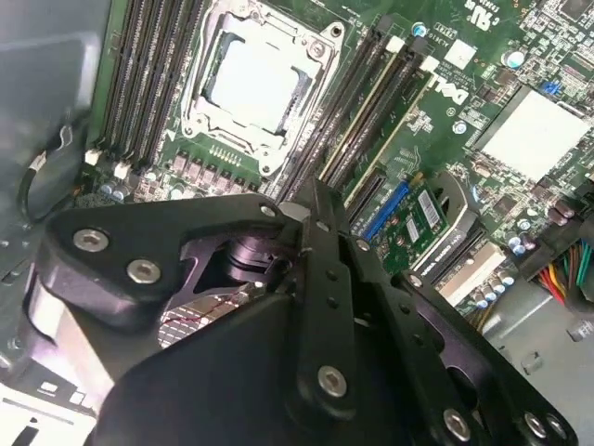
<question>Which one's nearer, the spot at pixel x=429, y=327 or the spot at pixel x=169, y=192?
A: the spot at pixel x=429, y=327
B: the spot at pixel x=169, y=192</question>
<answer>A</answer>
<question>From where this photo was taken, how far away is the spot at pixel x=418, y=265?
A: 19.5 cm
B: 4.5 cm
C: 2.2 cm
D: 9.4 cm</question>
<answer>A</answer>
<question>Estimate, in the real 3D scene, the distance from the spot at pixel x=98, y=231 to the spot at pixel x=429, y=327.
A: 9.4 cm
B: 14.3 cm</question>
<answer>A</answer>
<question>Work out how far the spot at pixel x=418, y=265 is from the spot at pixel x=144, y=154.
A: 18.8 cm
B: 36.9 cm
C: 13.4 cm
D: 26.4 cm</question>
<answer>A</answer>
